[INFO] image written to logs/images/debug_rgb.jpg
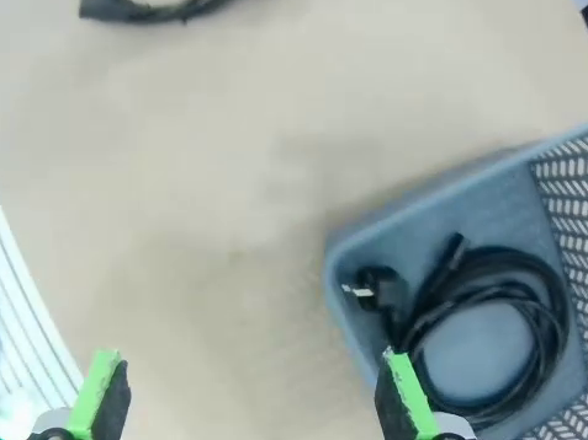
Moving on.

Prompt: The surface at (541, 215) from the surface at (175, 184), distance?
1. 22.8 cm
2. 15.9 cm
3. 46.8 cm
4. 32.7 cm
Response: 4.

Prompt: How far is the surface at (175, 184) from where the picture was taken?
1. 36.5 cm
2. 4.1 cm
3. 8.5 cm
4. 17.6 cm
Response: 1.

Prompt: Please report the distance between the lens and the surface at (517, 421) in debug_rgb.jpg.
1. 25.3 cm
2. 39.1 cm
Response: 2.

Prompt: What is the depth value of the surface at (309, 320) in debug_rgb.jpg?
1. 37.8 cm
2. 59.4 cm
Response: 1.

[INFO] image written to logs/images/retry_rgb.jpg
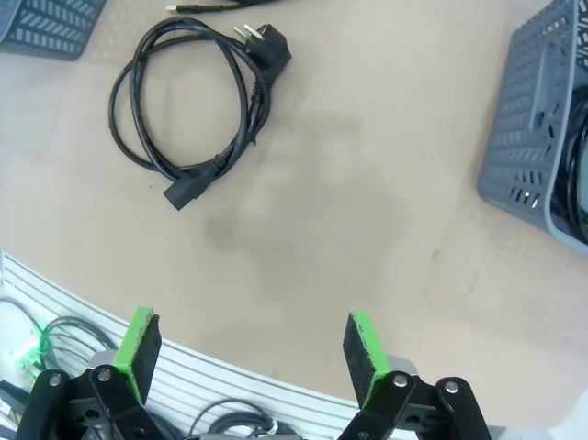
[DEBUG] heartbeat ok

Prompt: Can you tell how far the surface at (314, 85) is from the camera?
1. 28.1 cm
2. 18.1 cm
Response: 1.

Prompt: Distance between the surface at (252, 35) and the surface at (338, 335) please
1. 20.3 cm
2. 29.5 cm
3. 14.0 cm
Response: 2.

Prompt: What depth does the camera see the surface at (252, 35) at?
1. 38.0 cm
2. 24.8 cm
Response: 2.

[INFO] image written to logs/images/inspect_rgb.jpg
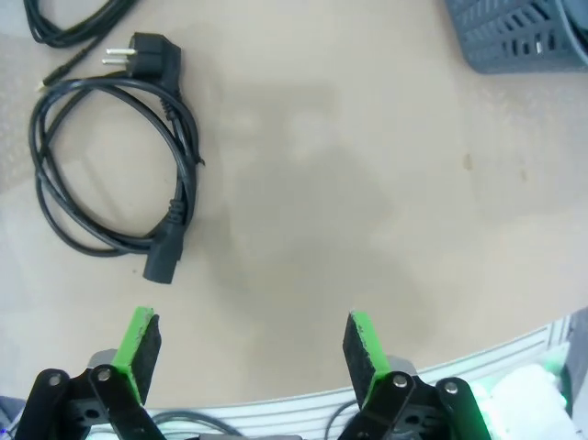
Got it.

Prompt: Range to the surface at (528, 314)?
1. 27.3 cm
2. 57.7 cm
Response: 1.

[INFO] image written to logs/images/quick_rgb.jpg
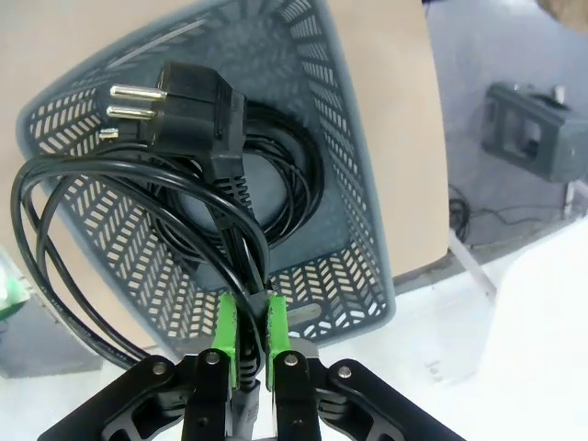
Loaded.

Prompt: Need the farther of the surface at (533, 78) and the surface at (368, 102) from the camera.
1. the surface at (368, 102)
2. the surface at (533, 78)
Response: 2.

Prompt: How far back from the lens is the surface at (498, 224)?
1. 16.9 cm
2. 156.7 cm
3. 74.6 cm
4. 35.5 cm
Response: 2.

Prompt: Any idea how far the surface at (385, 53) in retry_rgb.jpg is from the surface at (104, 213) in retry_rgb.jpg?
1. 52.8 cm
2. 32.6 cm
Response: 2.

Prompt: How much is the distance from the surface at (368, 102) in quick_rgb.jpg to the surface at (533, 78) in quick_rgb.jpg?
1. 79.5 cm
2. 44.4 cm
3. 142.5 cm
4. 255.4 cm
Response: 3.

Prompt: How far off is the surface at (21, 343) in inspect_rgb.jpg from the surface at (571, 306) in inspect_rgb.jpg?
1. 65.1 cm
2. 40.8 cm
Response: 1.

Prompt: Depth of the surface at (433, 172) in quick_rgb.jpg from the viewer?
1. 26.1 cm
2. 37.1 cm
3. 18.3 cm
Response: 2.

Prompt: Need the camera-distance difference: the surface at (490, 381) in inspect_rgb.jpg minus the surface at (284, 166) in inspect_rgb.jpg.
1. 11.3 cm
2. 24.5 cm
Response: 2.

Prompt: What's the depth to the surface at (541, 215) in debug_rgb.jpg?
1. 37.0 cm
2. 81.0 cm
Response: 1.

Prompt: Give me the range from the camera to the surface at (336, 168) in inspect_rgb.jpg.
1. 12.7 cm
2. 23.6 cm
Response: 2.

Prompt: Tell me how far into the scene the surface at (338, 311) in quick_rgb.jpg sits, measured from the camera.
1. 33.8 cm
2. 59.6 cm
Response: 1.

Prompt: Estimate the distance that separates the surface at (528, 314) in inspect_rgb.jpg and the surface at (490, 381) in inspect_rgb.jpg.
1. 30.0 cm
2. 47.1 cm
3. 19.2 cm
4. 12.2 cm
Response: 1.

